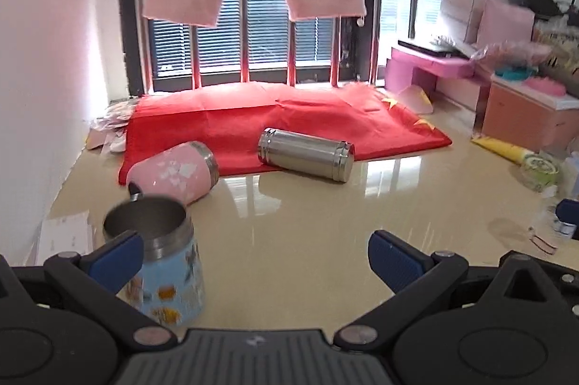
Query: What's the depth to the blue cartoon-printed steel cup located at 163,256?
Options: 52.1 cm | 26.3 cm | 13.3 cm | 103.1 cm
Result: 26.3 cm
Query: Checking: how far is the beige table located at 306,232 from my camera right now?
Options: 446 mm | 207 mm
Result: 446 mm
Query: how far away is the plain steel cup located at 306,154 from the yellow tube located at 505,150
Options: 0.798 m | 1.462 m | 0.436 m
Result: 0.436 m
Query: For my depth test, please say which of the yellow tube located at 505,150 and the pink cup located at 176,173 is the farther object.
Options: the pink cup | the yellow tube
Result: the yellow tube
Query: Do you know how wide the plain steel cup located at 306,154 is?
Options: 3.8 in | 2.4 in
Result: 2.4 in
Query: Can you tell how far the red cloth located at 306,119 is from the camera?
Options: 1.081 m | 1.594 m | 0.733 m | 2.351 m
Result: 0.733 m
